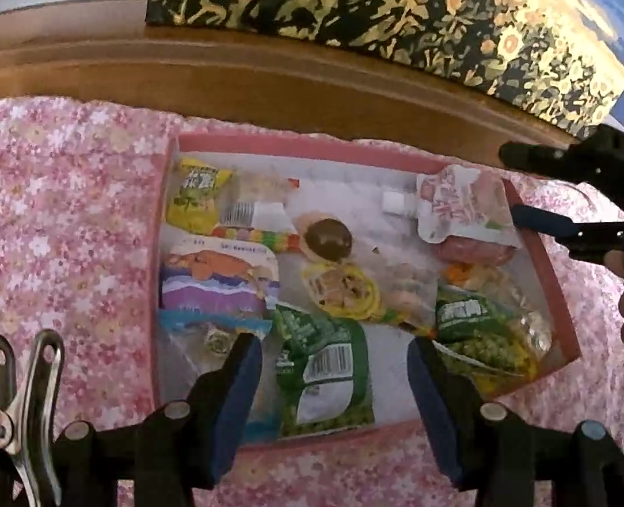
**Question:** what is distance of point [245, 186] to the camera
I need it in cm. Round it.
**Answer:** 20

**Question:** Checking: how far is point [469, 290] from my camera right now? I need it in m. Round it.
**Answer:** 0.21

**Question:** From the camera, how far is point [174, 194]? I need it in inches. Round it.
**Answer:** 8

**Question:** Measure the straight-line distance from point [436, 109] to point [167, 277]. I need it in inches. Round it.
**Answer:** 9

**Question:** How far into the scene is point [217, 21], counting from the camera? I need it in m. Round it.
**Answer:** 0.18

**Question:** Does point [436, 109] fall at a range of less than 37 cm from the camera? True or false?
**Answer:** True.

